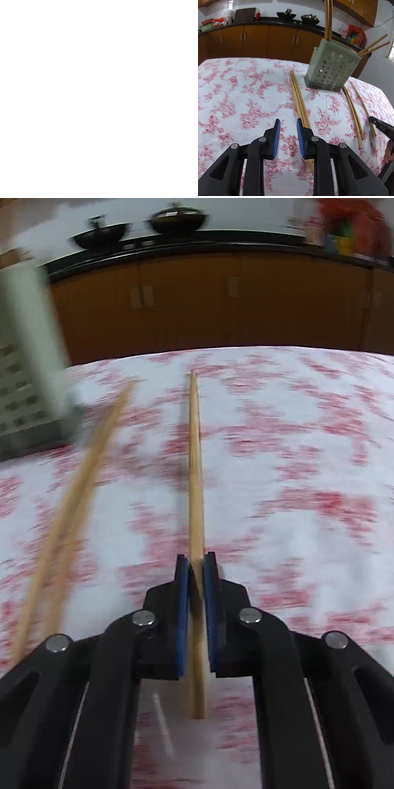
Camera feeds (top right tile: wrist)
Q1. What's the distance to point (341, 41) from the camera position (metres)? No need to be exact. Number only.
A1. 1.16

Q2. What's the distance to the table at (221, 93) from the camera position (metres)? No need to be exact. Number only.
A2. 0.17

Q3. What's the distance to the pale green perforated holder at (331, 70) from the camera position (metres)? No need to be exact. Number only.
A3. 0.23

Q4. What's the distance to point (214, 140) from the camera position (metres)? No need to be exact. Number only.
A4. 0.10

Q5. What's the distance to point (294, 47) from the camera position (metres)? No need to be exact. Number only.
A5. 1.21

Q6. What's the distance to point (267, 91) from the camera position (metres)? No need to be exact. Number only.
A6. 0.22

